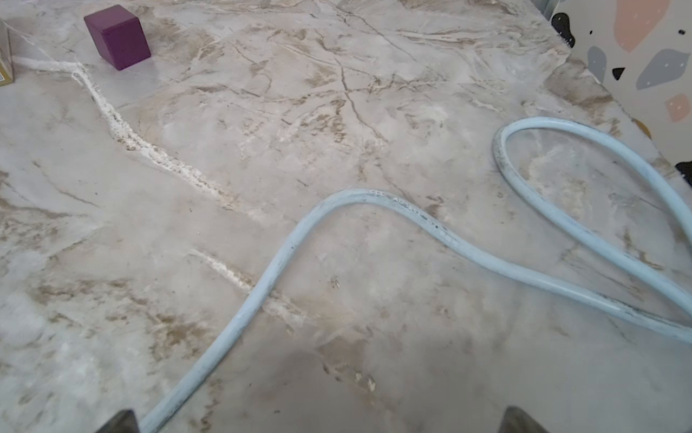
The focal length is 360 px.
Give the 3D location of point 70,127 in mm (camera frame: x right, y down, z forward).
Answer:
(-184, -55, 228)

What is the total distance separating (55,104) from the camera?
240 mm

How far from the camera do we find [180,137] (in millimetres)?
230

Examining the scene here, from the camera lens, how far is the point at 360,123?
0.251 metres

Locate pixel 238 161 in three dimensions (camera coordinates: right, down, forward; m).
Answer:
(-0.067, -0.032, 0.221)

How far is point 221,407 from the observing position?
14.1cm

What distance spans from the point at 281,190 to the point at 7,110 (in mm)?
204

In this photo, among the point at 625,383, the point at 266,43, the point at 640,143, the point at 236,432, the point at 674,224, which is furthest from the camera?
the point at 266,43

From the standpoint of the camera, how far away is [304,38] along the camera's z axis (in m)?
0.314

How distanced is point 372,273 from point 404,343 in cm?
3.5

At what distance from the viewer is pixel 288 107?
257 millimetres

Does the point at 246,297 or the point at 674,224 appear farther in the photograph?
the point at 674,224

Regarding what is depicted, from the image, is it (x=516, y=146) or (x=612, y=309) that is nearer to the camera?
(x=612, y=309)

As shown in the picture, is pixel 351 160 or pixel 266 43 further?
pixel 266 43

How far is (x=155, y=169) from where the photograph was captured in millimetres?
213

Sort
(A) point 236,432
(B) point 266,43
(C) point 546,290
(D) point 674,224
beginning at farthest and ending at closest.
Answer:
1. (B) point 266,43
2. (D) point 674,224
3. (C) point 546,290
4. (A) point 236,432

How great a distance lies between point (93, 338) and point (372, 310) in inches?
4.93

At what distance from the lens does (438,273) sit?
186mm

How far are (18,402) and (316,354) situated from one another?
0.119m

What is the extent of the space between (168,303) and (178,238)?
35 mm

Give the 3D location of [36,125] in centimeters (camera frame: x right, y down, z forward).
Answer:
(-20.6, -5.6, 22.7)

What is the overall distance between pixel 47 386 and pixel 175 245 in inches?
2.94

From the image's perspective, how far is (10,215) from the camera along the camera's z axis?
0.185 meters
